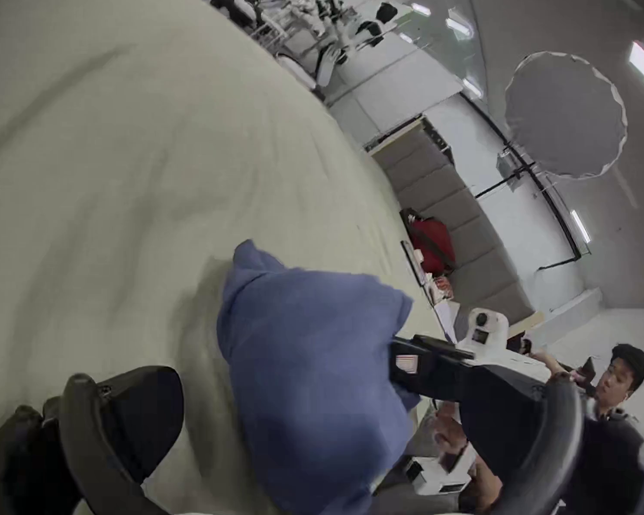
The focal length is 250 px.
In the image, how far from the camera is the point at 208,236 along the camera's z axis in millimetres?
154

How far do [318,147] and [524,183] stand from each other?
7.77 metres

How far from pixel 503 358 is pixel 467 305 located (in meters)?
0.82

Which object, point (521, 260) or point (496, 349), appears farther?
point (521, 260)

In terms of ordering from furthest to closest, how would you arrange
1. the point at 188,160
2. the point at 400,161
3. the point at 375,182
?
the point at 400,161
the point at 375,182
the point at 188,160

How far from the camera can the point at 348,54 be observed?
194.1cm

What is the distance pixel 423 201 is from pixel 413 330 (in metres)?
0.81

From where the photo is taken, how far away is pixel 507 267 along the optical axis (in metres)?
0.82

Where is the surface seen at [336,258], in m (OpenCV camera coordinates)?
(0.018, 0.002, 0.306)

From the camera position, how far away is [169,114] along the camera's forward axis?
163mm

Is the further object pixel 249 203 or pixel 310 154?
pixel 310 154

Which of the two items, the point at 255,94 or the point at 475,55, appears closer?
the point at 255,94

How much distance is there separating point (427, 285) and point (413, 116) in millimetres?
2452

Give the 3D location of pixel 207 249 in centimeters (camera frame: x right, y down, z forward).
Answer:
(-7.4, -0.5, 14.8)

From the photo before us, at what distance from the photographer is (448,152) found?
3760 millimetres

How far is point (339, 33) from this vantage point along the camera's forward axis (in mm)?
1577

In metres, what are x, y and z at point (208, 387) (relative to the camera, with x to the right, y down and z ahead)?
(-0.057, 0.066, 0.105)

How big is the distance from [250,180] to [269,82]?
40.3 cm

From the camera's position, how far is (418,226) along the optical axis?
97.1 cm

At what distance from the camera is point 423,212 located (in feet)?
3.54

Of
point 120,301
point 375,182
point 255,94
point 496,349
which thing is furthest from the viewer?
point 375,182

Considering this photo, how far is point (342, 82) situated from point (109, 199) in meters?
3.90

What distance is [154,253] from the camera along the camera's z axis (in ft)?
0.37
